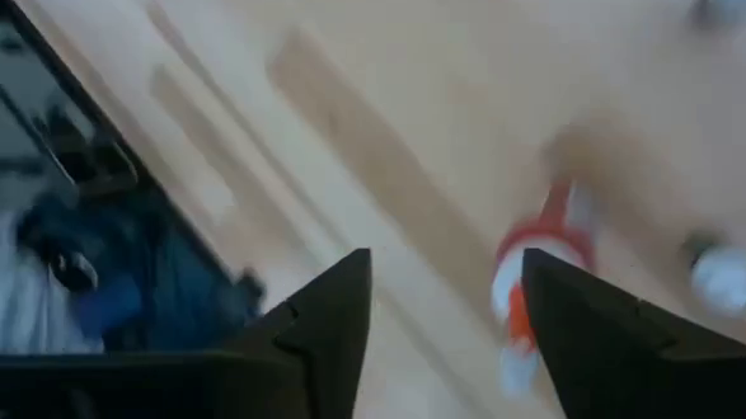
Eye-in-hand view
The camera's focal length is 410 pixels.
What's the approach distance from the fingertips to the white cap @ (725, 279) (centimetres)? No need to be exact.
4cm

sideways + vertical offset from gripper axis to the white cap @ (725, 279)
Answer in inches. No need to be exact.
right by 4in, down by 1in

